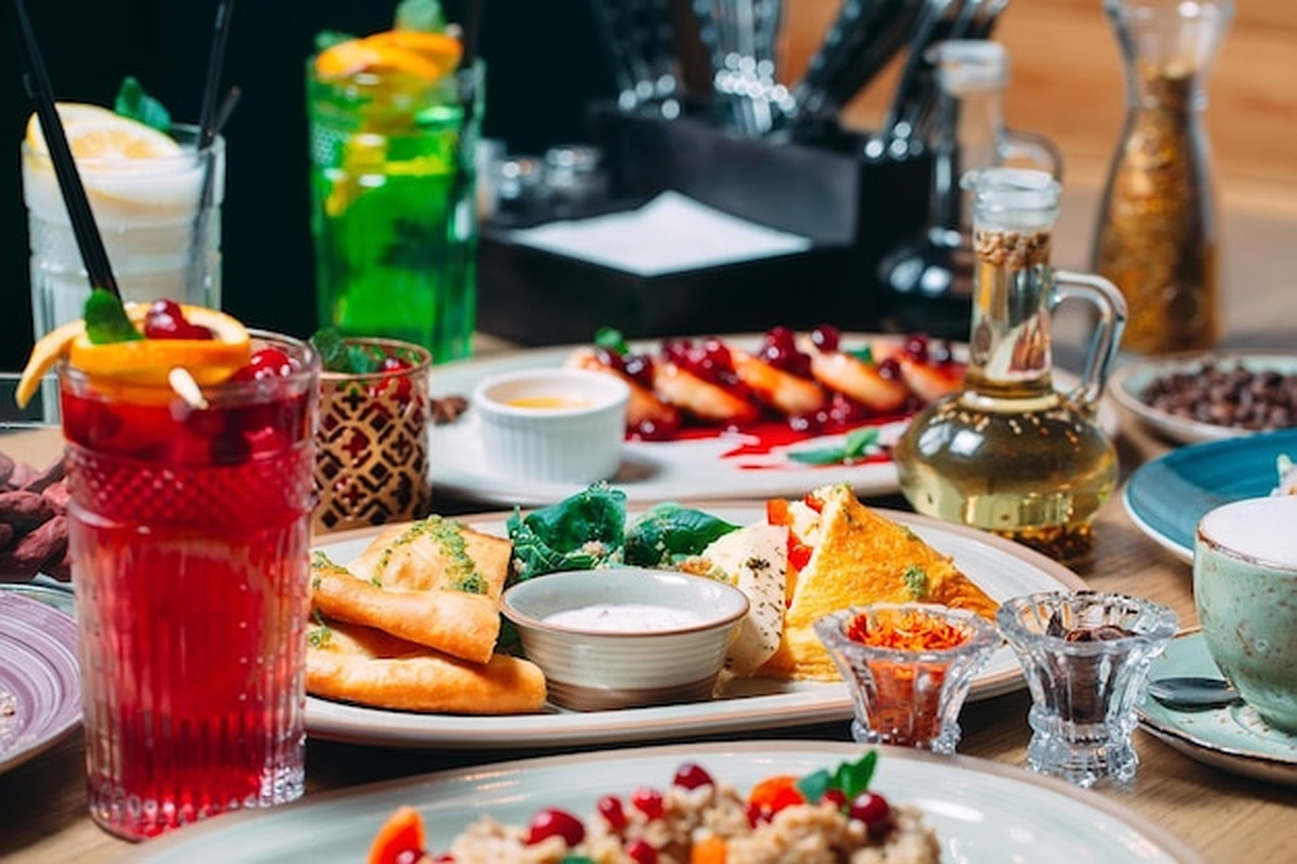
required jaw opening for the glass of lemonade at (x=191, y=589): 0.2 feet.
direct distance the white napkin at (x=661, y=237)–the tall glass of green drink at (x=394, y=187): 0.7 feet.
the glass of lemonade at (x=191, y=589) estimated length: 0.5 feet.
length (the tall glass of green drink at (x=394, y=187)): 0.5 feet.
